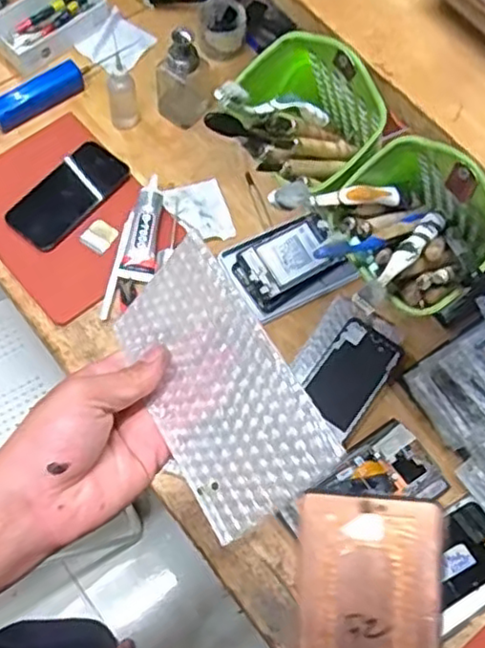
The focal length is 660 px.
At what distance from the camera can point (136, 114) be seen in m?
0.892

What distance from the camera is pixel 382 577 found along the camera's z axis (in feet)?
1.018

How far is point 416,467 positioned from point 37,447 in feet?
1.586

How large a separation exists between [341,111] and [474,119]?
11.5 centimetres

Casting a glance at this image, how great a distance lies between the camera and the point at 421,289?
1.446ft

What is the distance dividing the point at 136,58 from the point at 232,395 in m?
0.701

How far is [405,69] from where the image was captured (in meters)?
0.435

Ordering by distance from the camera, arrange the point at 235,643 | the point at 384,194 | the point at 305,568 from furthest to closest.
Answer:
1. the point at 235,643
2. the point at 384,194
3. the point at 305,568

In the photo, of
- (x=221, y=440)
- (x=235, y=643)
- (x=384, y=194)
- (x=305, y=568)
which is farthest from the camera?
(x=235, y=643)

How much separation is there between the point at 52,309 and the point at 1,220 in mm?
136

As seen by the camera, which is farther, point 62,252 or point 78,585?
point 78,585

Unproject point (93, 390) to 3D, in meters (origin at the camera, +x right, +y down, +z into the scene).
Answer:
(-0.082, 0.036, 0.356)

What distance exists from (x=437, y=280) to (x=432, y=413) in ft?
1.006

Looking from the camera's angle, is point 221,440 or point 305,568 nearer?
point 305,568

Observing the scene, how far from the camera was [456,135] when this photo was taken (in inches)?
16.52

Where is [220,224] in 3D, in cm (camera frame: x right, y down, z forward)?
(-2.9, -12.3, 83.6)

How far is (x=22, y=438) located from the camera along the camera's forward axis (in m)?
0.341

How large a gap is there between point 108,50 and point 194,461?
0.730 m

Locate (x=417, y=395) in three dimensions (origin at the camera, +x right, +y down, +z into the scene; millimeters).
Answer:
(188, 77, 714)

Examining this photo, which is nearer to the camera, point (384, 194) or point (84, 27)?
point (384, 194)

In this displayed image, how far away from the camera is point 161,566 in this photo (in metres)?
1.320

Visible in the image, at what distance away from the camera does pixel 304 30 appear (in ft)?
1.520

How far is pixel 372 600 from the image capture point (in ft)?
1.019
